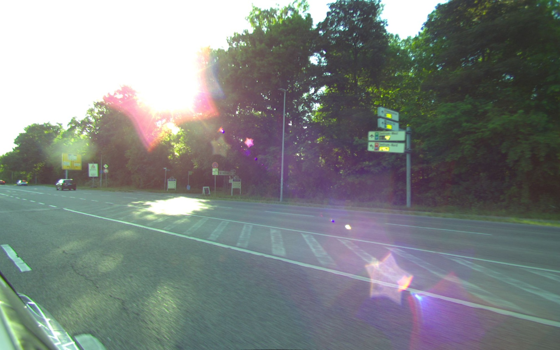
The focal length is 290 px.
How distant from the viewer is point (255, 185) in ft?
108

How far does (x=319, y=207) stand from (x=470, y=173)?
8.72 metres

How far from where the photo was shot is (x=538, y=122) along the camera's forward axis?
13.0m

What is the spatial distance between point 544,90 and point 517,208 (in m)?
6.02

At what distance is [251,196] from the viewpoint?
27.5 metres

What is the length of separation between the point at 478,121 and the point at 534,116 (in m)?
2.17

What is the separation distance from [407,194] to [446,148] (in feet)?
11.6

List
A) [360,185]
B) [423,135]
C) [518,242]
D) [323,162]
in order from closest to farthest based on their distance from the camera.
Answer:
[518,242] → [423,135] → [360,185] → [323,162]

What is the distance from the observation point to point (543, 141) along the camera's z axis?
40.9 ft

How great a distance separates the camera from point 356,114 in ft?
67.8

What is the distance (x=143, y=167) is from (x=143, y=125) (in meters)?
6.69

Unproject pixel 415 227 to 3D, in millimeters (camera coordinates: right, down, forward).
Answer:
(4494, 1669, 9354)

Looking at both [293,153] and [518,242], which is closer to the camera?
[518,242]

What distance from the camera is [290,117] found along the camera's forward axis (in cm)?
2420

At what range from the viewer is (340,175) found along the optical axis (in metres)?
24.6

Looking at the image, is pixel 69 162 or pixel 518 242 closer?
pixel 518 242

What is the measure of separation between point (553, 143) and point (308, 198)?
1477 cm

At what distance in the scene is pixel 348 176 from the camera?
2086cm

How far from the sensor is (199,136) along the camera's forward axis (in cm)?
2624

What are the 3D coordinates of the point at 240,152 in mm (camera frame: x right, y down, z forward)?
(-3390, -2042, 28275)

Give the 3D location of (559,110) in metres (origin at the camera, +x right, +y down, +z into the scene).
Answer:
(14.01, -3.02, 14.35)

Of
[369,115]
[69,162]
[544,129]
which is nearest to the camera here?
[544,129]

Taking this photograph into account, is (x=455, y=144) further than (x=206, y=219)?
Yes
